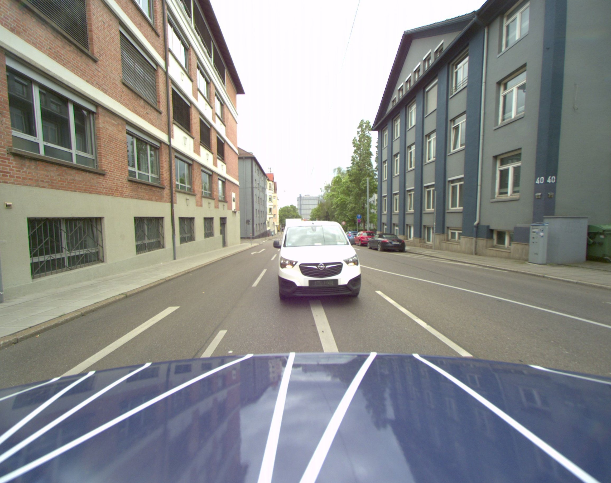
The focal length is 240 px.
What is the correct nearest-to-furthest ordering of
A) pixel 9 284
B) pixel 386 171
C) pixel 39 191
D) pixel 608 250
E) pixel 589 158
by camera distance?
pixel 9 284
pixel 39 191
pixel 608 250
pixel 589 158
pixel 386 171

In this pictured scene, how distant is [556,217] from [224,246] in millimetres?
22131

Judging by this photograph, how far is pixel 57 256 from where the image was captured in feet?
20.7

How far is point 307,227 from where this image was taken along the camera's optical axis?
649 centimetres

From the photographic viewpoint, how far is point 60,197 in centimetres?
626

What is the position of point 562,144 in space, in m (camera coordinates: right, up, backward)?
(10.46, 3.99, -10.29)

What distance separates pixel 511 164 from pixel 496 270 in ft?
24.4

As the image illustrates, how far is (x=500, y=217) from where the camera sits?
12.7 m

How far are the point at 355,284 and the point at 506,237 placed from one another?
12.3 metres

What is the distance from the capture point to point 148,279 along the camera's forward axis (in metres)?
8.31

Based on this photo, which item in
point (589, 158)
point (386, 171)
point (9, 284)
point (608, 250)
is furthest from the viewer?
point (386, 171)

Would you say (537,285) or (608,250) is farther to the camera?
(608,250)

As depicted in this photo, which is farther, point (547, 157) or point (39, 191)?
point (547, 157)

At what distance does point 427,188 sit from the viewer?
19473mm

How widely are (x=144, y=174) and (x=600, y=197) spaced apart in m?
20.0

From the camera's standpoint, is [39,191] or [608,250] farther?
[608,250]

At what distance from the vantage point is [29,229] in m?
5.72

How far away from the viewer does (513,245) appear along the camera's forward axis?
11.8m

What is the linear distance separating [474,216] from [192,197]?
16994 millimetres

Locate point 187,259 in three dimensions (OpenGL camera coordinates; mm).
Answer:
(-6918, -1051, -13641)

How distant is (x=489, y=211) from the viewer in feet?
43.9

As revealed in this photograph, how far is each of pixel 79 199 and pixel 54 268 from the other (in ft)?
6.95

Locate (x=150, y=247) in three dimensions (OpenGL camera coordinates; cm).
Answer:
(-715, -27, -1067)
